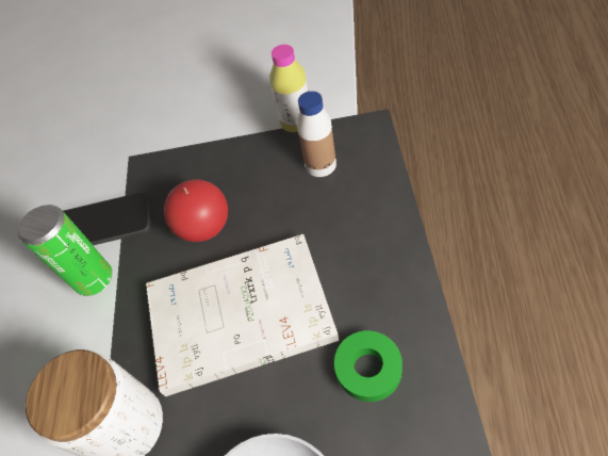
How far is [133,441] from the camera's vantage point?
52.7 centimetres

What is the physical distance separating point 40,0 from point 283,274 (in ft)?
2.807

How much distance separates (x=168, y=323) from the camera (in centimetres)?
62.6

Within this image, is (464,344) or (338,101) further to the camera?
(464,344)

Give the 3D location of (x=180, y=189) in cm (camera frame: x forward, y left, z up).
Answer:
(66.6, 15.4, 4.8)

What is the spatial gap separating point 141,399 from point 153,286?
0.528ft

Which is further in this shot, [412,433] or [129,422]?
[412,433]

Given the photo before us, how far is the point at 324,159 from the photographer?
711mm

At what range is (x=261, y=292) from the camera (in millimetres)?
632

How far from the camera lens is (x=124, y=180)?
785 mm

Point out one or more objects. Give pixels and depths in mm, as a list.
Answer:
- bottle [286,85]: 718 mm
- jar [94,409]: 467 mm

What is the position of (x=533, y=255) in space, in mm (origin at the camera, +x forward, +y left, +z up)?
(1655, -708, -83)

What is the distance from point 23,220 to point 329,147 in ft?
1.223

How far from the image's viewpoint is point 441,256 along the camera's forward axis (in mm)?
1696

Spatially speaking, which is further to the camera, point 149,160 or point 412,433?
point 149,160

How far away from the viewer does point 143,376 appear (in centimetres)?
61.5

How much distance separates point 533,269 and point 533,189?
30.5 cm

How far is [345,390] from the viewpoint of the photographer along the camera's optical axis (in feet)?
1.866
